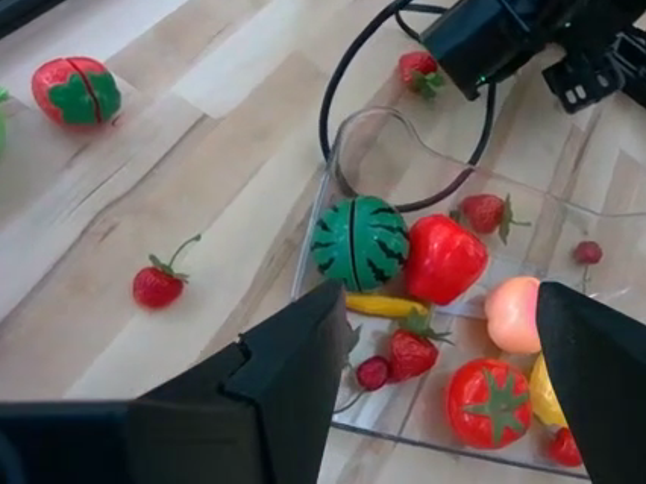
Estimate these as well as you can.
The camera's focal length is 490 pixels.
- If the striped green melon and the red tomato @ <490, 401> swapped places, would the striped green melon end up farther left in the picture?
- No
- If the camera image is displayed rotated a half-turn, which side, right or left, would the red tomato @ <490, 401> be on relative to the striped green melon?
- Left
